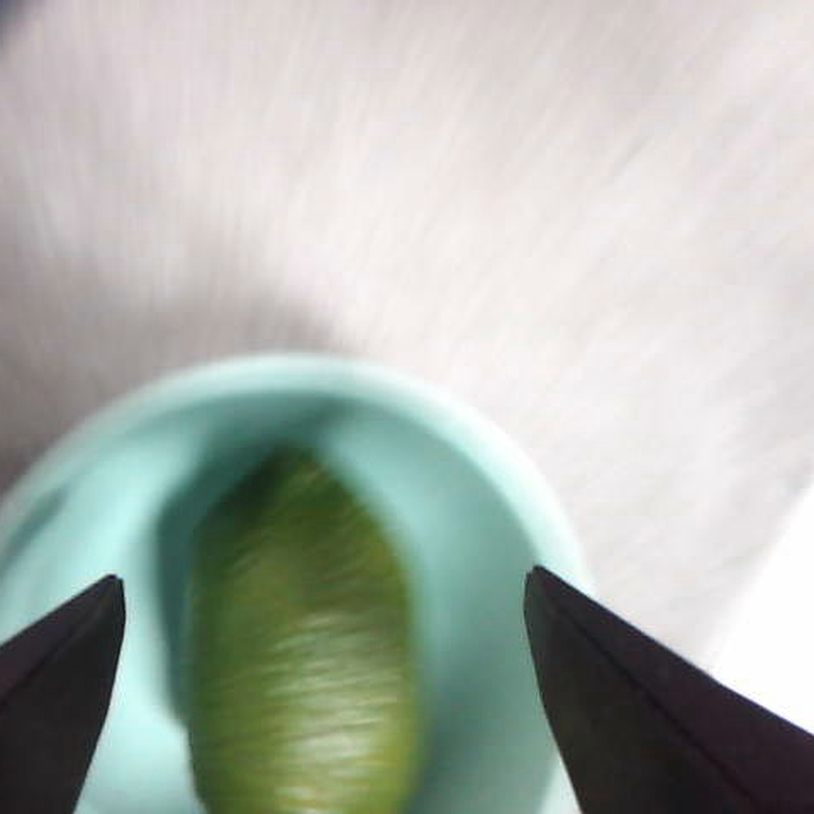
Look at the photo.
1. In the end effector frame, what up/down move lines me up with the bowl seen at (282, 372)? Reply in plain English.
The bowl is 2.6 cm up.
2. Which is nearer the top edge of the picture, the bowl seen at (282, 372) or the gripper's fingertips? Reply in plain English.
The bowl seen at (282, 372) is nearer the top of the picture than the gripper's fingertips.
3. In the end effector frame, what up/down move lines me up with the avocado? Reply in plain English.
The avocado is 2.6 cm down.
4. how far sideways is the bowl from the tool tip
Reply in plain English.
1.0 cm left, more or less.
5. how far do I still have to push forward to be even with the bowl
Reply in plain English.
Looks like 3.6 cm.
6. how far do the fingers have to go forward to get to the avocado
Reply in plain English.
About 1.6 cm.
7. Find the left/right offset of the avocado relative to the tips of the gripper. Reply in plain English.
Roughly 0.6 cm left for the avocado.
